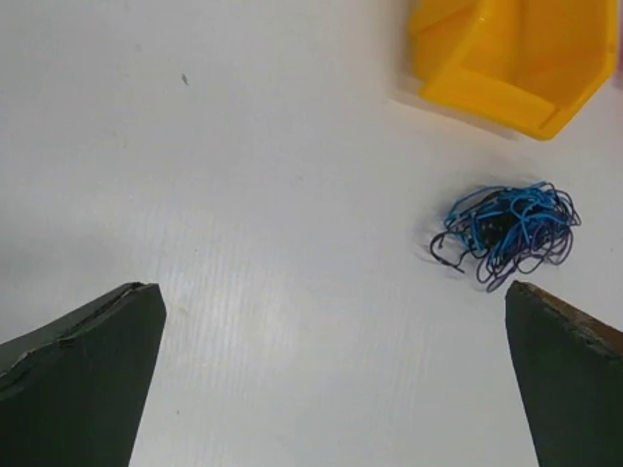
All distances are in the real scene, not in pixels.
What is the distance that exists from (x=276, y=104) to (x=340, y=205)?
0.242 feet

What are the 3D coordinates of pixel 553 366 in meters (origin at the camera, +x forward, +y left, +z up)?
(0.115, -0.047, -0.026)

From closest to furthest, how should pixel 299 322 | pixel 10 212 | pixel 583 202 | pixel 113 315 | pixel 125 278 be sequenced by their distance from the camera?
1. pixel 113 315
2. pixel 10 212
3. pixel 125 278
4. pixel 299 322
5. pixel 583 202

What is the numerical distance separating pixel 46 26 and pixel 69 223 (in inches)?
3.93

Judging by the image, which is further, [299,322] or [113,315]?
[299,322]

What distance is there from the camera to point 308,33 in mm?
372

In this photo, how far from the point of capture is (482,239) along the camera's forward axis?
1.365 ft

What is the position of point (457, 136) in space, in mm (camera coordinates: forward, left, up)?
(425, -105, 70)

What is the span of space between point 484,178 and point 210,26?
0.724 ft

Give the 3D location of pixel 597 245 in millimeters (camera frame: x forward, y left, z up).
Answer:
(490, -239, -10)

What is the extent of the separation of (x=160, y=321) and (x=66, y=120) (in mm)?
192

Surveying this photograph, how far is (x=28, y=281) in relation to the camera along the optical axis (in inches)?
11.80

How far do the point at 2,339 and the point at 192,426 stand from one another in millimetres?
108

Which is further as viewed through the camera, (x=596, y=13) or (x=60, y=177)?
(x=596, y=13)

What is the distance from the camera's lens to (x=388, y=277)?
0.40 meters

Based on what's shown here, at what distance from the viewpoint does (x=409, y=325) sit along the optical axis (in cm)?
40.3

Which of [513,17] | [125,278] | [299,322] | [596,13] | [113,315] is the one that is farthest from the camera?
[513,17]

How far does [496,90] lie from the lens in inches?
15.19

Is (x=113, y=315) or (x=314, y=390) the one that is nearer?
(x=113, y=315)

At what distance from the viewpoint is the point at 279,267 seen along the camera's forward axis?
361mm

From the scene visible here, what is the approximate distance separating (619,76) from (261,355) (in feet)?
1.30

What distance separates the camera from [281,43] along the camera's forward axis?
364 mm

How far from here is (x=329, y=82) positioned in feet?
1.24
